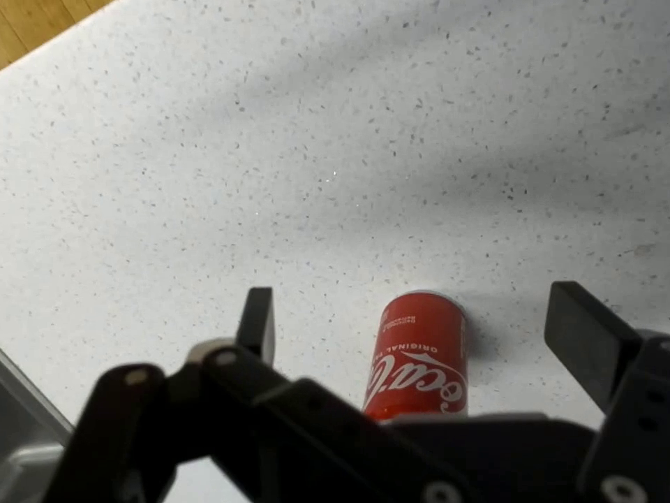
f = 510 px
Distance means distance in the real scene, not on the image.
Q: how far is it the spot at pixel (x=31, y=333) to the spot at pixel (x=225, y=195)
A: About 267 millimetres
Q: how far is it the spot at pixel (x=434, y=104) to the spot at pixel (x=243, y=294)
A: About 191 millimetres
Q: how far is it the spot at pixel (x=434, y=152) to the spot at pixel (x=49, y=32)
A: About 1323 millimetres
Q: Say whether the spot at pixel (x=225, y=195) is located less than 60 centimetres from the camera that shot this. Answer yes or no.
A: Yes
